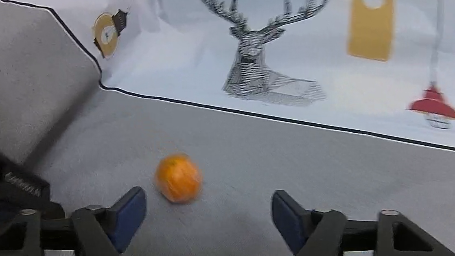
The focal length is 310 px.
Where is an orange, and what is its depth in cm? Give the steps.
Location: (178, 178)
Edge pixels: (162, 159), (194, 198)
Size in the image = sqrt((194 - 162)^2 + (198 - 159)^2) = 50 px
Physical size ≈ 4.1 cm
Depth = focal length * physical size / size in the image = 310 * 4.1 / 50 = 25.4 cm
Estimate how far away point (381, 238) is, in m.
0.071
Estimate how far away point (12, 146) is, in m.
0.255
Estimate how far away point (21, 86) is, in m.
0.271
